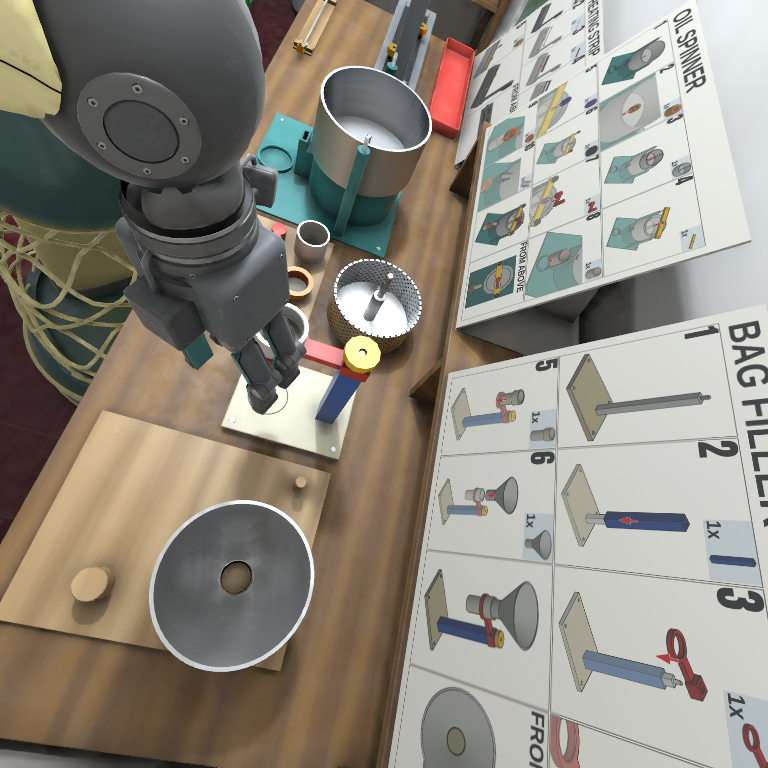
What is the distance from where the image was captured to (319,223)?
695 mm

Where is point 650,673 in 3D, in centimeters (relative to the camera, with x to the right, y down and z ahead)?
(17.6, 19.1, 28.5)

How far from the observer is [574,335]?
2.076ft

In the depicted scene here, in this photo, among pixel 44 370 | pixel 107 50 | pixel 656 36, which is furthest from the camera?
pixel 44 370

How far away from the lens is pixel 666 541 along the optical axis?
311mm

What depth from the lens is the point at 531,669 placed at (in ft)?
1.087

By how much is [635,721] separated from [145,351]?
63.4cm

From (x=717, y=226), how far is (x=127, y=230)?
1.553ft

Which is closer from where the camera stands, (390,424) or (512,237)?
(512,237)

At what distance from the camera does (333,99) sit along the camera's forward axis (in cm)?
70.1

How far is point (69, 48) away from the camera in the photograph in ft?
0.418

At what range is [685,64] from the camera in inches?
20.02

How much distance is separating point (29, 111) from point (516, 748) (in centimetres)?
44.8

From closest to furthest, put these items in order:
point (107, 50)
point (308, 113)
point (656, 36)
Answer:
point (107, 50), point (656, 36), point (308, 113)

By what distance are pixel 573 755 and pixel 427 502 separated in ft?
0.763

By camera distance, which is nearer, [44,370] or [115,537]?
[115,537]

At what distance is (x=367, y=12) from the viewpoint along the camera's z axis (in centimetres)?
103.9

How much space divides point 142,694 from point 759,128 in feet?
2.904

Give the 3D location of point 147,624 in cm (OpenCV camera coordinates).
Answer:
(-26.0, 26.5, 47.5)

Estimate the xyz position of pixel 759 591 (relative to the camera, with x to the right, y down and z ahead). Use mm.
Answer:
(233, 129, 268)

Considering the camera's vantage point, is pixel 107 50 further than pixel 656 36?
No

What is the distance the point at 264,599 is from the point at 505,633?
249 millimetres

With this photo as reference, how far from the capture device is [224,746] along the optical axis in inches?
18.18
